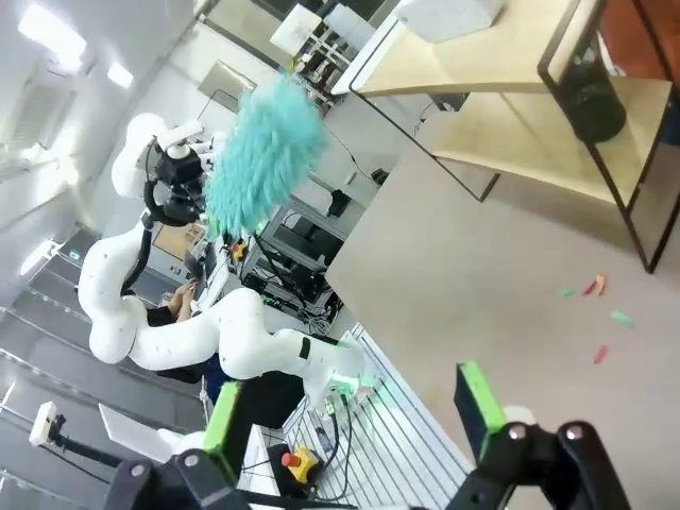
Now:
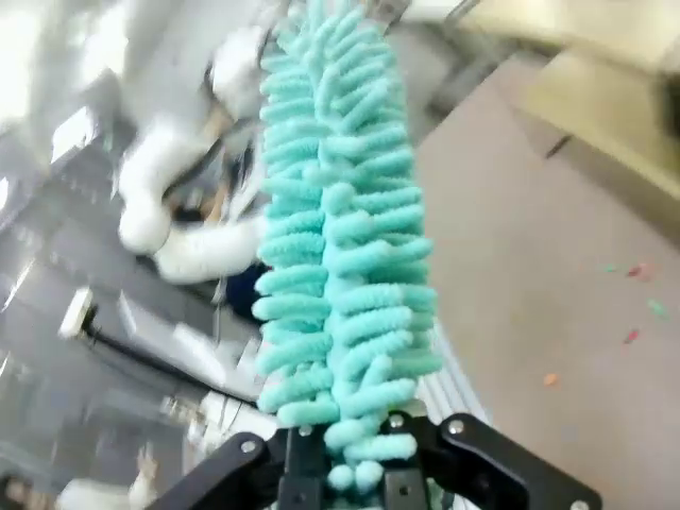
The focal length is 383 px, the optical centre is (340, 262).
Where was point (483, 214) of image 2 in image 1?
[432, 268]
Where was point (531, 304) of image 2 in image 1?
[493, 347]
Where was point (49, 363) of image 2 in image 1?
[46, 477]
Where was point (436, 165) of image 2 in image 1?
[381, 230]
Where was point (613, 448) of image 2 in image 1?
hidden
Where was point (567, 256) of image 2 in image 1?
[520, 291]
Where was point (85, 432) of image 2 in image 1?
out of view
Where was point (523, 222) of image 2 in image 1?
[471, 268]
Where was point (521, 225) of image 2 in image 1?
[469, 272]
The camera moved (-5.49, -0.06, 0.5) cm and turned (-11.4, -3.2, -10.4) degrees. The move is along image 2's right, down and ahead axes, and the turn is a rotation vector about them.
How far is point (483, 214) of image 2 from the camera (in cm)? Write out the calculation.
In image 1: (432, 268)
Lens distortion: too large to triangulate
Depth by eye ≈ 75.5 cm
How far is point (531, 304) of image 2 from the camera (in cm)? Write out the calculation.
In image 1: (493, 347)
Lens distortion: too large to triangulate
Depth by eye ≈ 57.8 cm
